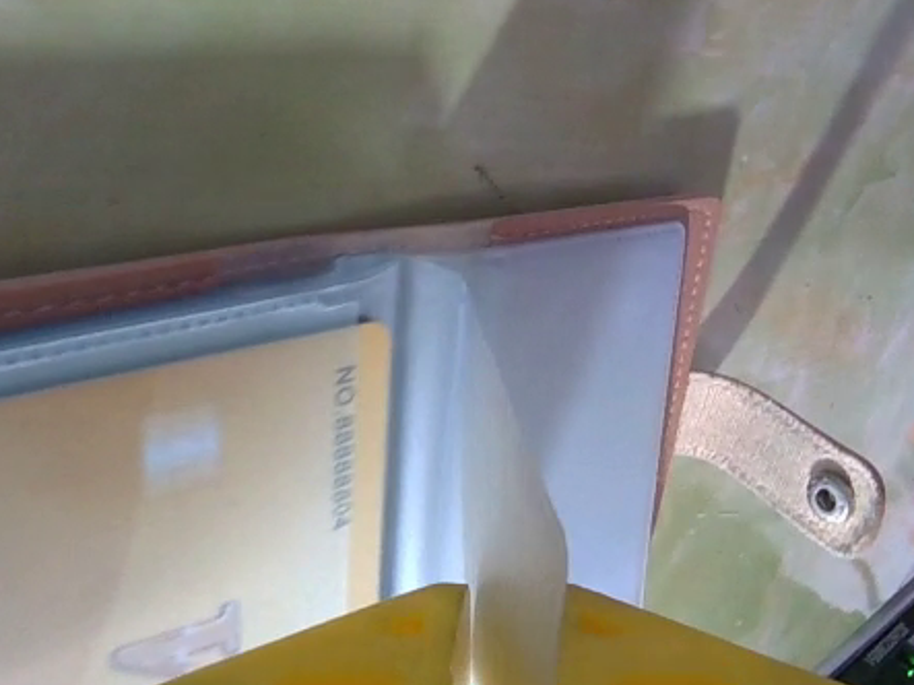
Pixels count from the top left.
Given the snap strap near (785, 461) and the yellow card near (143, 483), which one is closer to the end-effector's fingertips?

the yellow card

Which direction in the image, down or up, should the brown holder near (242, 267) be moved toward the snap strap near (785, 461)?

down

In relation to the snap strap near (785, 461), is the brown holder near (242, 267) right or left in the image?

left

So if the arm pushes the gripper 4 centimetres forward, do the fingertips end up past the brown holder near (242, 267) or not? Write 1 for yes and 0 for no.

1

